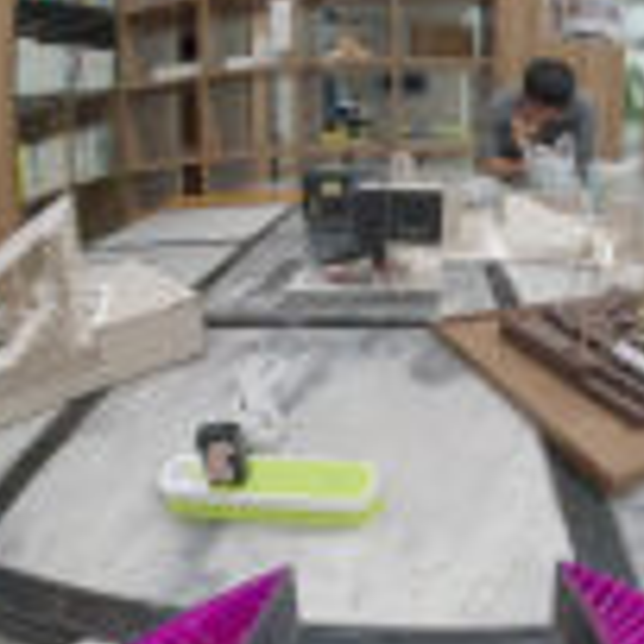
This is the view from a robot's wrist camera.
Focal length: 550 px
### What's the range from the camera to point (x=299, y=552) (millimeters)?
~424 mm

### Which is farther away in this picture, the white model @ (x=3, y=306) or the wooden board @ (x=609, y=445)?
The white model

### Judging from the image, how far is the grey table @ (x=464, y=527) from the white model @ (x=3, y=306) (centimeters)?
~70.0 cm

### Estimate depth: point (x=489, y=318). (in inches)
~33.1 in

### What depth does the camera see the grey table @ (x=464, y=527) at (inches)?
~17.0 in

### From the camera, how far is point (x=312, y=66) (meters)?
~2.879 m

